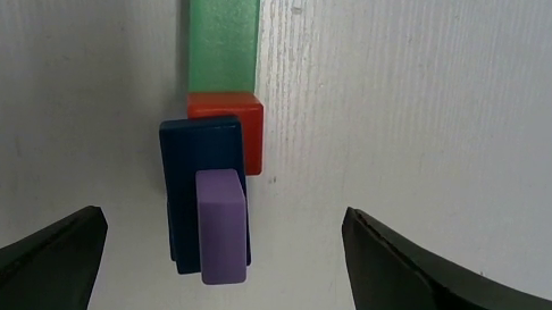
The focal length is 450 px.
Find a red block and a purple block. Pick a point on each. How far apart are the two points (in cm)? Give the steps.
Red block: pixel (253, 134), depth: about 17.7 cm
Purple block: pixel (222, 227), depth: about 14.1 cm
Offset in the image plane: about 3.4 cm
Depth offset = 17.7 - 14.1 = 3.6 cm
Distance = sqrt(offset in the image plane^2 + depth offset^2) = sqrt(3.4^2 + 3.6^2) = 5.0 cm
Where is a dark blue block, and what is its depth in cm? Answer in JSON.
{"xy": [201, 144], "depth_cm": 16.1}
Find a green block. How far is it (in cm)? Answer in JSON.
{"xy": [225, 25], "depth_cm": 19.2}
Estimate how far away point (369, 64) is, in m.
0.234
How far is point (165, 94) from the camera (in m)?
0.225
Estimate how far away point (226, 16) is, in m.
0.190
